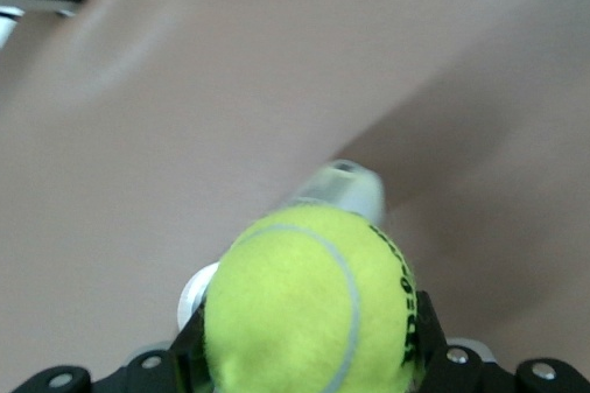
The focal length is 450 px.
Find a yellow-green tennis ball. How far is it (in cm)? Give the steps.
Pixel: (311, 304)
Edge pixels: (205, 314), (415, 314)
Apparent size = 415 - 205 = 210 px
Real size ~ 6.1 cm
Distance from the camera = focal length * real size / apparent size = 450 * 6.1 / 210 = 13.1 cm
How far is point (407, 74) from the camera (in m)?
0.382
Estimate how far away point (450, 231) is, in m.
0.405
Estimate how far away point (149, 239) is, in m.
0.483
